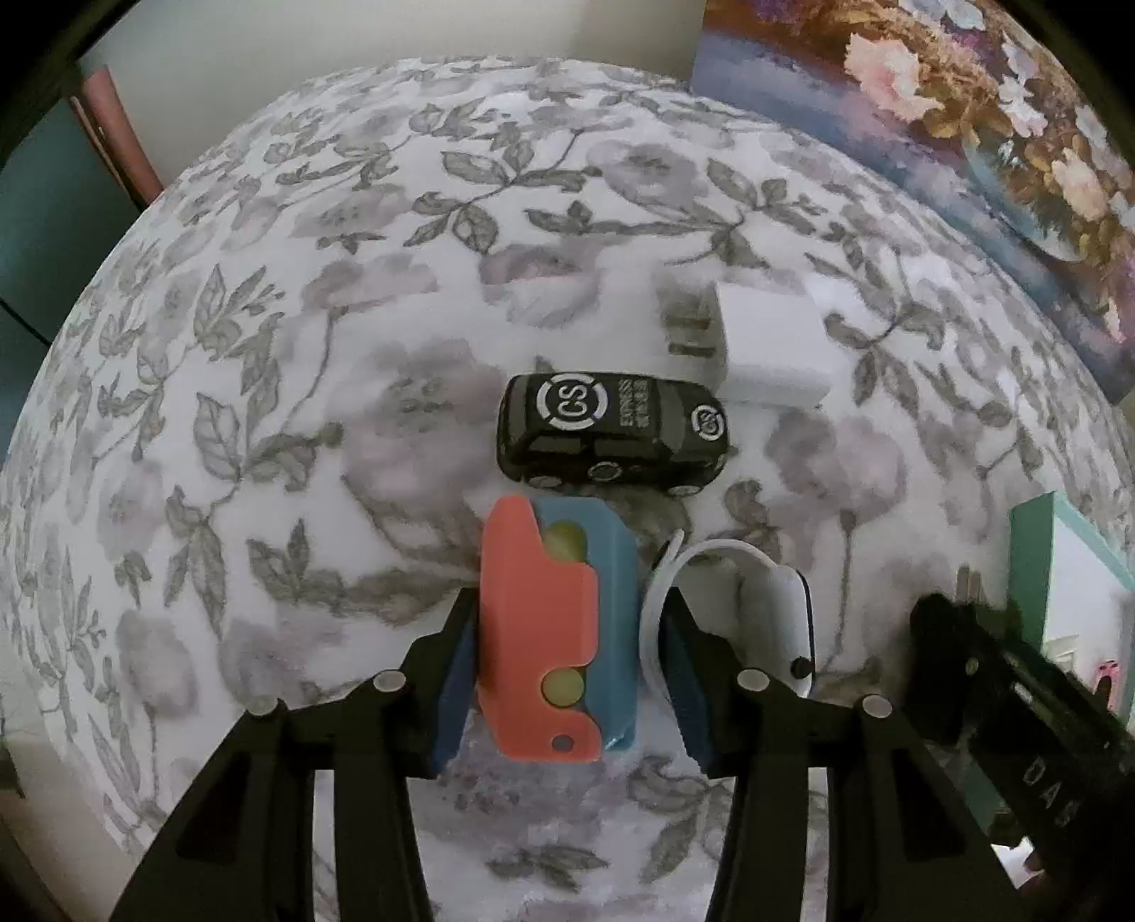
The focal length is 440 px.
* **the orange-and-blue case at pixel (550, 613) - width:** 4.0 cm
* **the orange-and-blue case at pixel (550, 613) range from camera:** 10.3 cm
